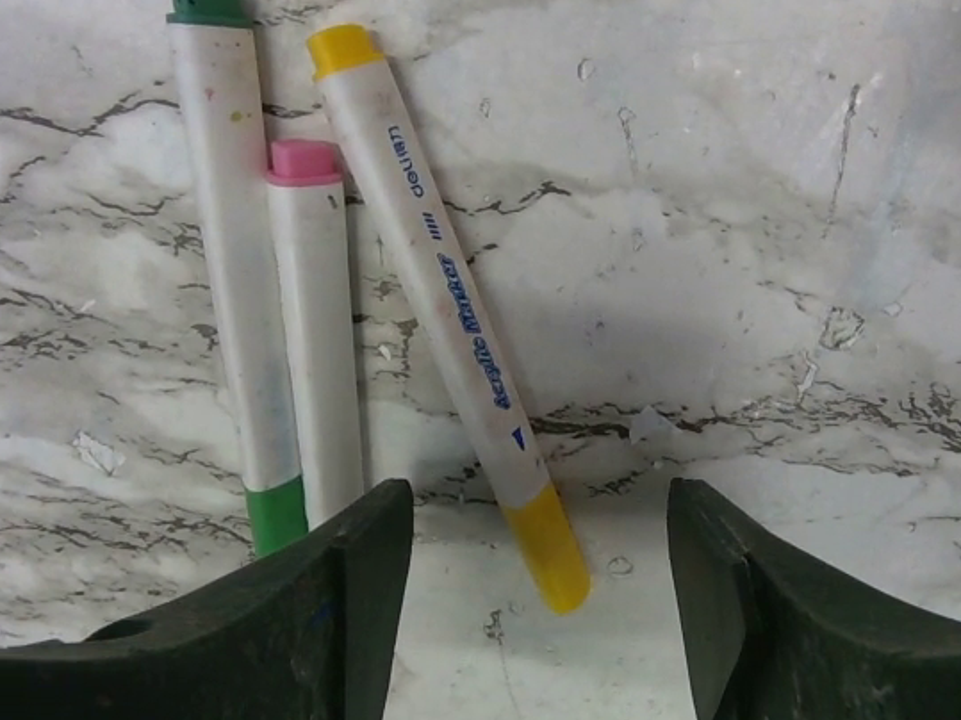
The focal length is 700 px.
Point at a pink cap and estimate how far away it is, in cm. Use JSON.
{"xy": [302, 161], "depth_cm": 12.0}
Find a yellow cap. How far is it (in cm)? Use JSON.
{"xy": [341, 47], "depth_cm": 11.2}
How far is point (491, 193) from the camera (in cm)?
13.0
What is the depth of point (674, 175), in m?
0.13
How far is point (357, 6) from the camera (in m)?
0.12
